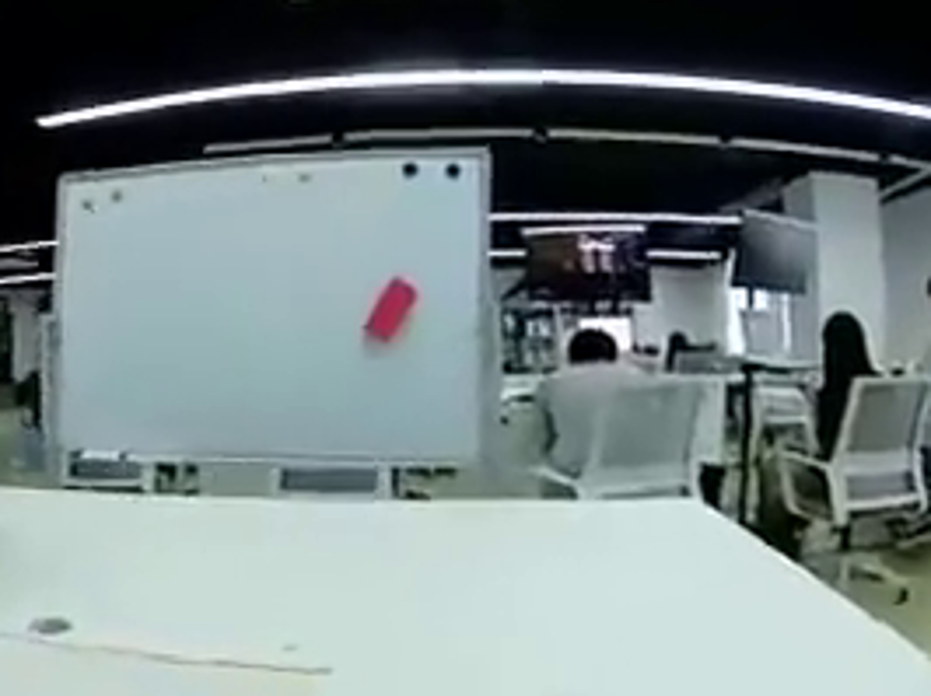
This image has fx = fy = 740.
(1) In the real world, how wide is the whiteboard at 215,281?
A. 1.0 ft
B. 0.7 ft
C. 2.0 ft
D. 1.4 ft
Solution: C
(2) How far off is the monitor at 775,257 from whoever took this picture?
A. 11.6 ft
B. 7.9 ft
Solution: A
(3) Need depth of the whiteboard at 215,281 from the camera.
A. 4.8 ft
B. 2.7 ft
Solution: A
